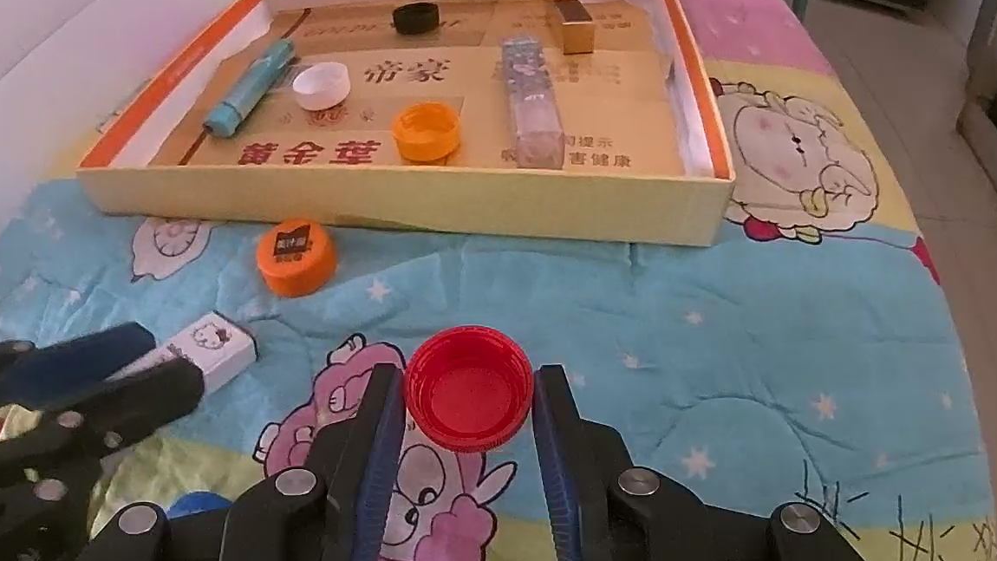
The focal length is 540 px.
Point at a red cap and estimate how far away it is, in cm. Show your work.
Pixel: (470, 381)
Edge pixels: (469, 326), (469, 452)
Apparent span = 452 - 326 = 126 px
True span ≈ 3.0 cm
Depth = focal length × true span / apparent span = 540 × 3.0 / 126 = 12.9 cm
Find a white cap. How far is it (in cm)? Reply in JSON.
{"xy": [320, 87], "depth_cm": 26.6}
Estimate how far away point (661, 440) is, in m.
0.143
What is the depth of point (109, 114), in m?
0.337
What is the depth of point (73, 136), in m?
0.307
